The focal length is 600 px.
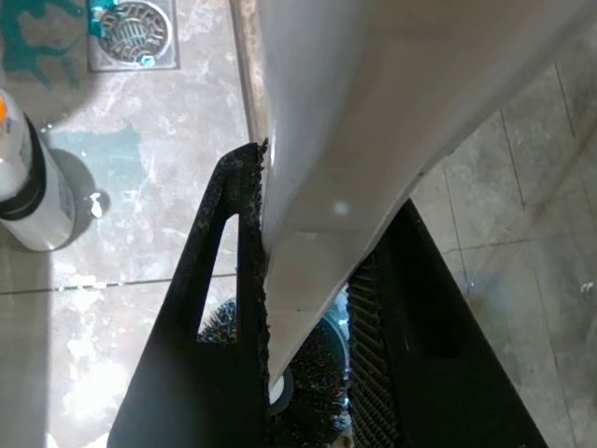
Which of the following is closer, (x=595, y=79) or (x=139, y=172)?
(x=139, y=172)

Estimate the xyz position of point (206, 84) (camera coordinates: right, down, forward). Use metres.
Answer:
(-0.106, -0.158, 0.673)

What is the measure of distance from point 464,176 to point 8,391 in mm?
516

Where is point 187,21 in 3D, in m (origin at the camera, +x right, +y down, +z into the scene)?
(-0.132, -0.237, 0.687)

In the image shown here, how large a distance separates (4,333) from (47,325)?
1.59 inches

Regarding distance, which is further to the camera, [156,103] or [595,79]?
[595,79]

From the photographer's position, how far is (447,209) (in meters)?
0.662

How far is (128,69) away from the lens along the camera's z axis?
25.74 inches

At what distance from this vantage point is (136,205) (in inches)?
24.31

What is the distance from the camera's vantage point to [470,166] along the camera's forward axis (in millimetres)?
682

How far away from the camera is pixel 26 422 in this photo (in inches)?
21.42

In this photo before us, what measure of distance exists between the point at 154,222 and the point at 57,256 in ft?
0.338

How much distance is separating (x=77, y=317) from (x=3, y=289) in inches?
3.04

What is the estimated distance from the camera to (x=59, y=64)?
25.04 inches

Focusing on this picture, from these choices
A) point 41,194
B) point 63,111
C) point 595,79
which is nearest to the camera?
point 41,194

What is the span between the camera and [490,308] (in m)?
0.648

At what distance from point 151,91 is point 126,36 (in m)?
0.074

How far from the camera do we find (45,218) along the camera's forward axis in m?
0.500

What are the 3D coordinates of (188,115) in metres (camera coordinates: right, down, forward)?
(-0.124, -0.121, 0.657)

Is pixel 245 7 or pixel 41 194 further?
pixel 245 7

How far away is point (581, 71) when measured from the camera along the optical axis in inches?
29.58

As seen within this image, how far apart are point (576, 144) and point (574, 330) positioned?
217 mm

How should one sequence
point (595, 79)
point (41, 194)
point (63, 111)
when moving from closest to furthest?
1. point (41, 194)
2. point (63, 111)
3. point (595, 79)
